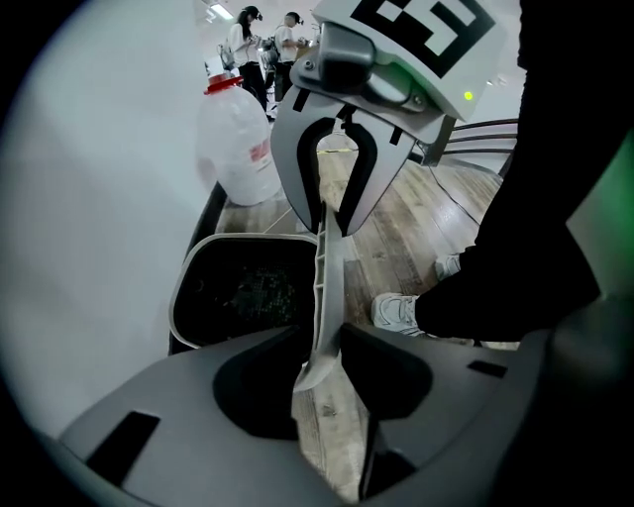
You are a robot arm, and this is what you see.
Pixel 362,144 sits 9 cm from the camera.
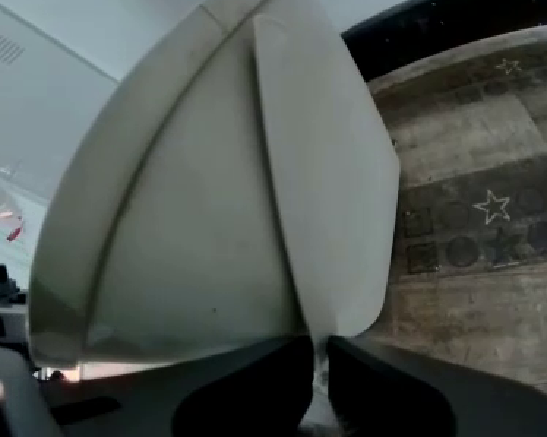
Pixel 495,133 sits 15 cm from the camera.
